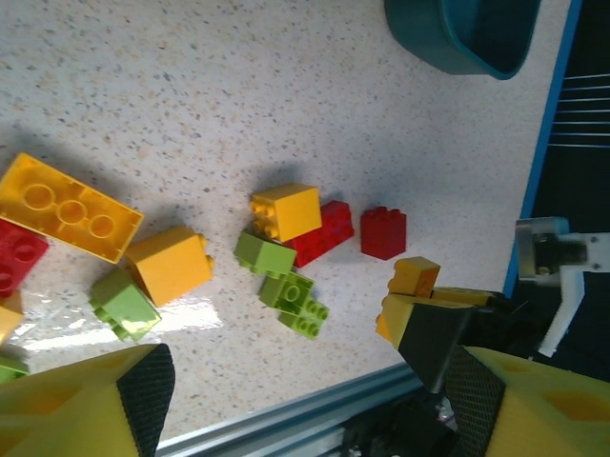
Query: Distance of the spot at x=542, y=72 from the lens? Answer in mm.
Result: ~546 mm
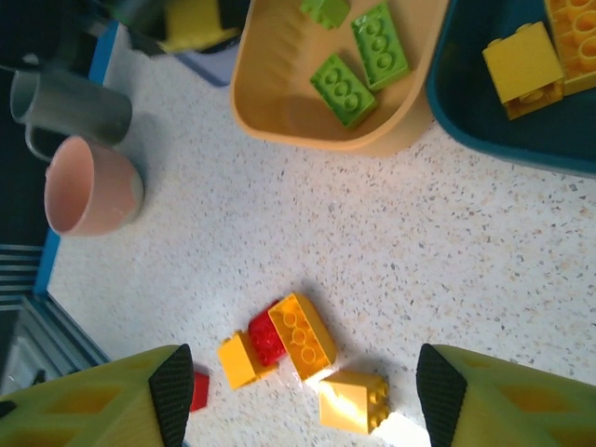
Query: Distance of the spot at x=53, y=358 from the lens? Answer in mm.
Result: ~557 mm
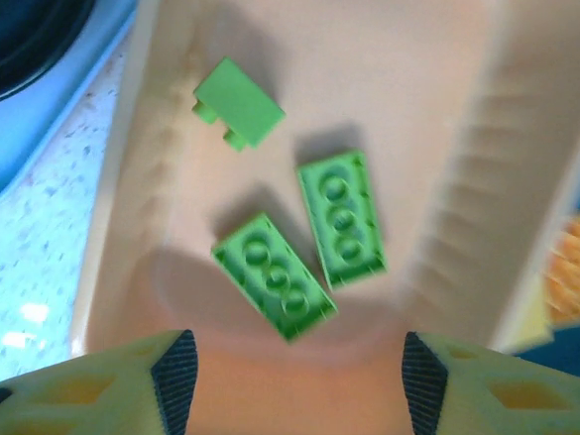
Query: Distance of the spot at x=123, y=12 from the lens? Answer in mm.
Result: ~158 mm
